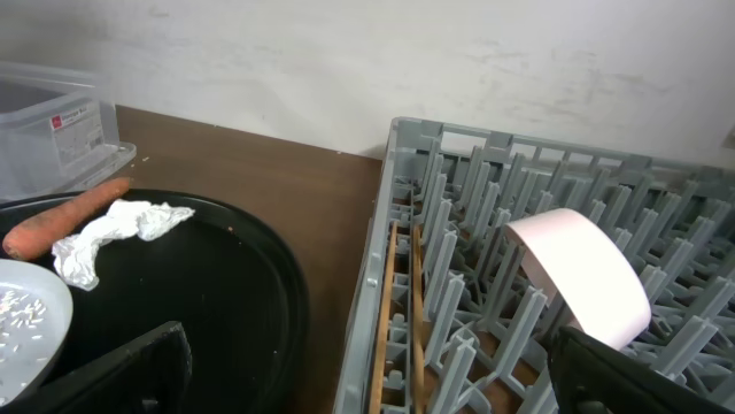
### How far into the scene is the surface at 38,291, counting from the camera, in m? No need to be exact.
0.29 m.

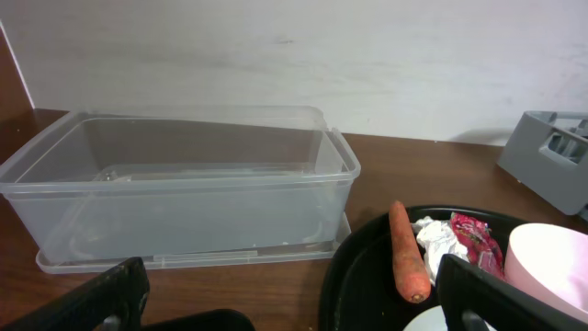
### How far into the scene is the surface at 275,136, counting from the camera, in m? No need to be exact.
0.45 m.

